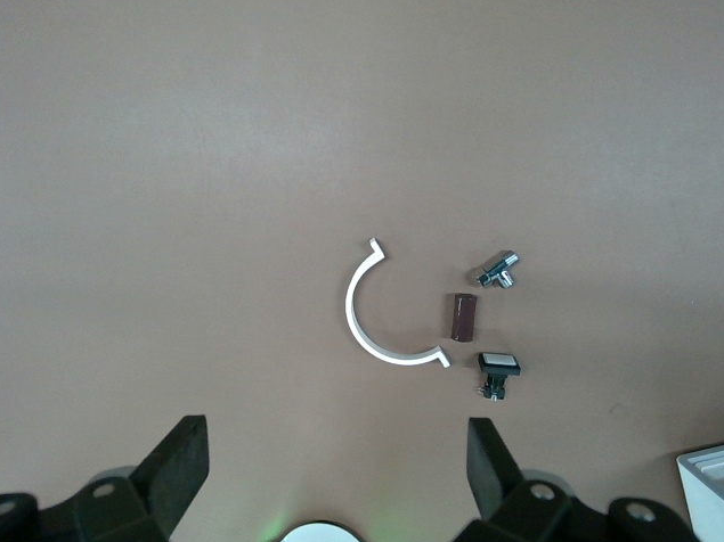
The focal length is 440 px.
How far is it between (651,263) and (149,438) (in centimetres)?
76.5

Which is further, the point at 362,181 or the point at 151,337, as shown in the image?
the point at 151,337

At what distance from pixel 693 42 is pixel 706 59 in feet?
0.085

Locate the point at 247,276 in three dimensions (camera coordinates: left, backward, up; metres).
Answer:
(0.160, -0.621, -0.007)

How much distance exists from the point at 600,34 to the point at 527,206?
221mm

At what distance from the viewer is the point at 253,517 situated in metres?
0.685

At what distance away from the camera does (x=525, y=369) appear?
2.005ft

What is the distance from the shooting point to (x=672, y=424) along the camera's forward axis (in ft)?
1.995

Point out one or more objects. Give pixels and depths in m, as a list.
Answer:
- black-and-white switch (496, 368): 0.580 m
- cabinet (706, 482): 0.551 m

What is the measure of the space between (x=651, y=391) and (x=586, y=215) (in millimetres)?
264

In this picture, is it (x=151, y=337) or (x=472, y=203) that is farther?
(x=151, y=337)

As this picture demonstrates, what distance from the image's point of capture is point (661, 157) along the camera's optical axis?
21.73 inches

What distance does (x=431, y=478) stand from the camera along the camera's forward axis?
2.134 feet

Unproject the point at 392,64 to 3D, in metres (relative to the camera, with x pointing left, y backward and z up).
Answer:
(-0.039, -0.560, 0.262)

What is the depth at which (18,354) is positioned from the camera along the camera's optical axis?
0.670 metres

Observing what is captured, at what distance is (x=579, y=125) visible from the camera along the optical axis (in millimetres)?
554

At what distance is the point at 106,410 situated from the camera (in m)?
0.674

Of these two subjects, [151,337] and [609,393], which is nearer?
[609,393]
